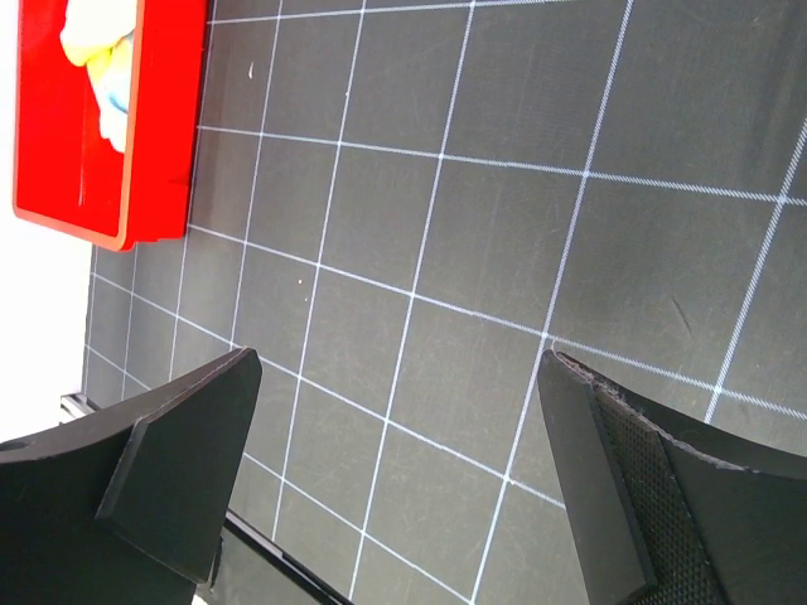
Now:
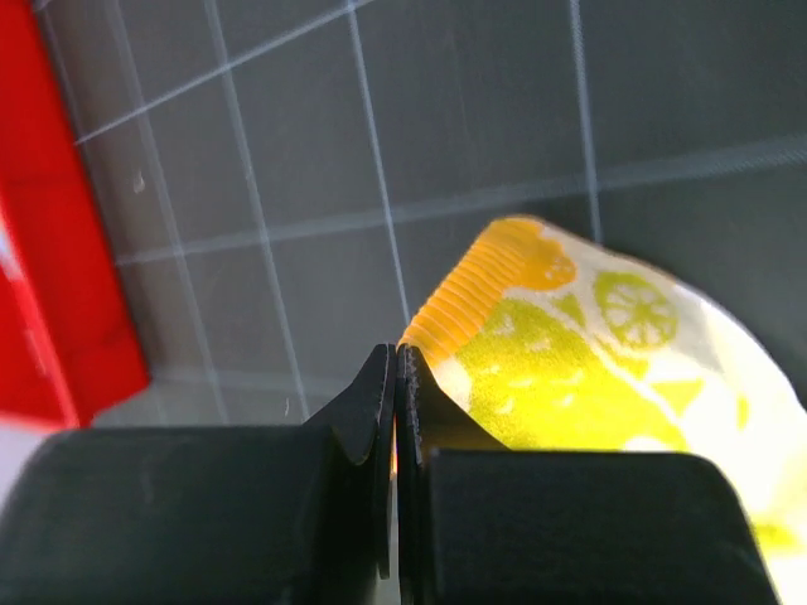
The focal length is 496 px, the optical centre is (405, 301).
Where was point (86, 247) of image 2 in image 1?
[182, 106]
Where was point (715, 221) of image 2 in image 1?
[650, 221]
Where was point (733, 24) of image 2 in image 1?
[700, 103]
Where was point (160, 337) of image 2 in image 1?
[212, 199]
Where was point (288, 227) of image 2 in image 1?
[361, 142]
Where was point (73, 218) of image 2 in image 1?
[182, 79]
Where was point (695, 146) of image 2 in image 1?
[655, 170]
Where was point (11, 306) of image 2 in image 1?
[79, 137]
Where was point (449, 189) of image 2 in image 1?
[491, 150]
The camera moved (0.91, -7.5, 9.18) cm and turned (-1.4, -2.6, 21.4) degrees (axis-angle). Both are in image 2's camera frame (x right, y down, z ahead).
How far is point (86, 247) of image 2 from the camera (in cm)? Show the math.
Match in image 1: (182, 106)
Lens distortion: small
Without the rotation = (182, 106) rotated by (1.4, 2.6, -21.4) degrees = (150, 186)
Disparity in x = 150 − 86 = 64 px
Pixels from centre = 150 − 405 = -255 px
Depth = (focal length × move right − pixels from centre × move ahead) ÷ disparity = (496 × 0.91 − (-255) × 9.18) ÷ 64 = (451.36 − (-2340.9)) ÷ 64 = 2792.26 ÷ 64 = 43.6 cm
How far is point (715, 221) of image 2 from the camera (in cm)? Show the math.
Match in image 1: (650, 221)
Lens distortion: small
Without the rotation = (650, 221) rotated by (1.4, 2.6, -21.4) degrees = (630, 116)
Disparity in y = 116 − 221 = -105 px
Pixels from centre = 116 − 301 = -185 px
Depth = (focal length × move down − pixels from centre × move ahead) ÷ disparity = (496 × (-7.5) − (-185) × 9.18) ÷ (-105) = (-3720 − (-1698.3)) ÷ (-105) = -2021.7 ÷ (-105) = 19.3 cm
